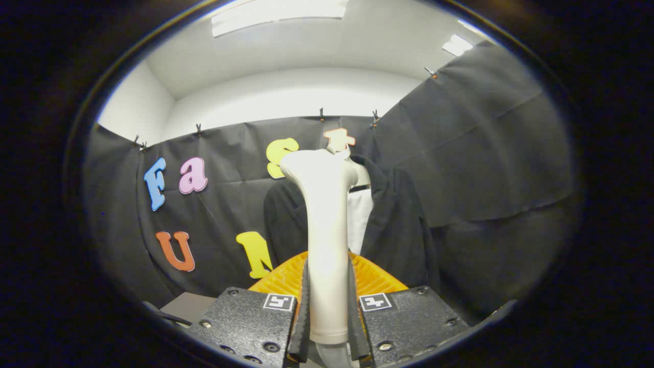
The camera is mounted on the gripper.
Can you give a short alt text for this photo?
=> A gripper holds a white, handheld device in front of a dark jacket, with colorful letters on a black backdrop.
depth check: the dark jacket at [396, 225] vs the garment steamer at [327, 240], which is farther
Answer in a sentence.
=> The dark jacket is further away.
Identify the one closer to the camera: point [305, 89] or point [459, 213]. Answer in a sentence.
=> I'd say point [459, 213].
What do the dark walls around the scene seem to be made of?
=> Black fabric
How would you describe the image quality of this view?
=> It is a wide fisheye view with dark, rounded edges and bright light coming from the ceiling.
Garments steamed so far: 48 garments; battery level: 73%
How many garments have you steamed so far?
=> I have steamed 48 garments so far.
In this picture, how far from the camera is the white shirt at [359, 217]? Answer in a sentence.
=> The camera is 37.2 cm from the white shirt at [359, 217].
